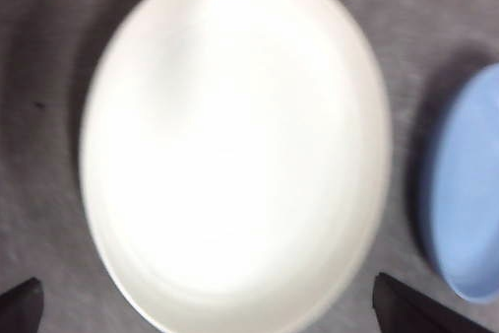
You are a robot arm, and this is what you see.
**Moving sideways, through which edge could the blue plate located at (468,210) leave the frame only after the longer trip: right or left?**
left

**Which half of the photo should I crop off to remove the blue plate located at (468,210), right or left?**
right

